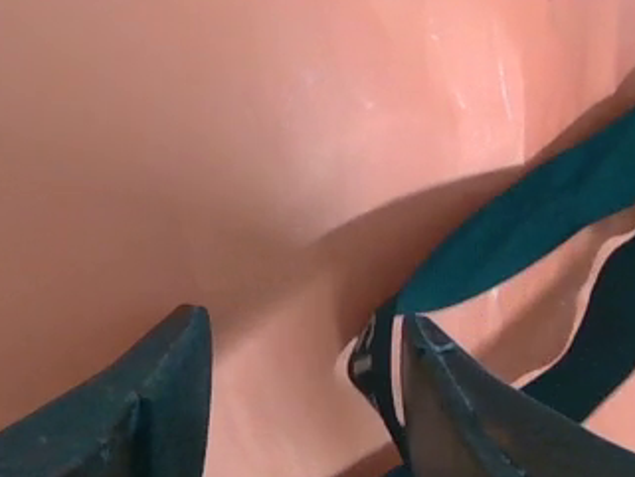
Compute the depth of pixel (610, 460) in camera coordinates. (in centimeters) 7.8 cm
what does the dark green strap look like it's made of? fabric or soft webbing
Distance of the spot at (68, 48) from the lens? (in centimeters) 15.9 cm
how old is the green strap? Can't tell its age from a photo.
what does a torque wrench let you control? how tightly a fastener is turned
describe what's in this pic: Two dark gripper fingers at the bottom edge are over a smooth pinkish-orange surface, with a dark green strap-like band on the right casting a shadow.
